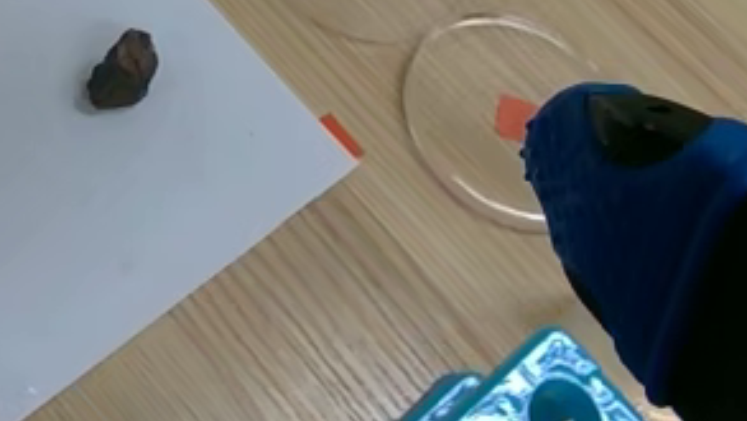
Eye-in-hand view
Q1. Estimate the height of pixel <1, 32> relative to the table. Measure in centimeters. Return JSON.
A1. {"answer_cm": 0.0}

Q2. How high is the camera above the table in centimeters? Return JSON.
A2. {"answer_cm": 29.5}

